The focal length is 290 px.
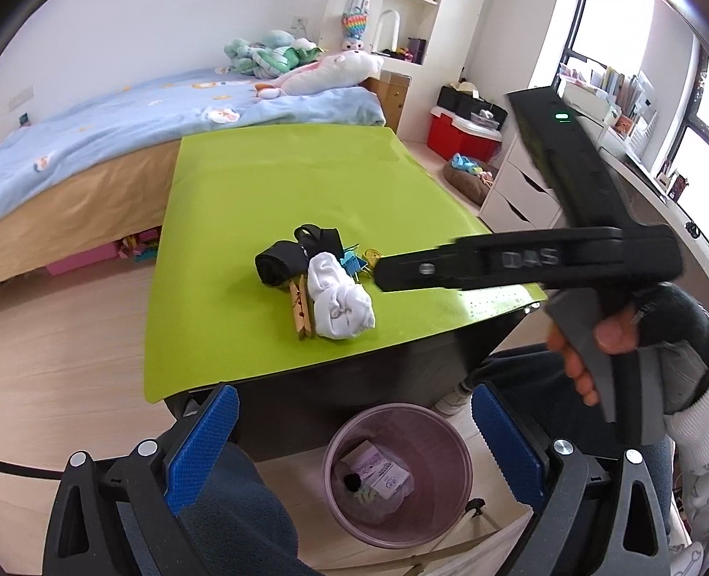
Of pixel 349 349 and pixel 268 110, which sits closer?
pixel 349 349

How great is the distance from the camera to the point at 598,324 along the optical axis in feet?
0.37

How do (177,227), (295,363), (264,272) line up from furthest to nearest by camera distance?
(177,227)
(264,272)
(295,363)

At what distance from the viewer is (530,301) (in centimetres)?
31.6

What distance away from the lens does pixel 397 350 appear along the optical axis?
0.833ft

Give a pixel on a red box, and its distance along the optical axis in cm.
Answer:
[463, 132], 146.4 cm

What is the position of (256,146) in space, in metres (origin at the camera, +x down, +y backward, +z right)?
(-0.267, -0.478, -0.182)

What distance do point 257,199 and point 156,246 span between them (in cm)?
64.5

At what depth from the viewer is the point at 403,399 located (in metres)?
0.41

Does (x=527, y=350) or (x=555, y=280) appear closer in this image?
(x=555, y=280)

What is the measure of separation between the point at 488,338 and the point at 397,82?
647mm

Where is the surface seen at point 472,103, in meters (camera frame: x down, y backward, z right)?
(-1.126, -1.394, 0.703)

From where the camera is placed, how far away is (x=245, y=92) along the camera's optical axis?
31.27 inches

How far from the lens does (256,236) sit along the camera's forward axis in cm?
30.6

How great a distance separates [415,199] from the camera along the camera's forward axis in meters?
0.43

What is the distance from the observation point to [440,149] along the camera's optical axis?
1693mm

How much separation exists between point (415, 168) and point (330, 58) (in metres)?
0.45

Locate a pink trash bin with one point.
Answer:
(399,473)

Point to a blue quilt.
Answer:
(93,125)

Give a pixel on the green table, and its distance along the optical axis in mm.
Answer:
(267, 176), 401 mm

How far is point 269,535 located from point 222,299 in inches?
7.88
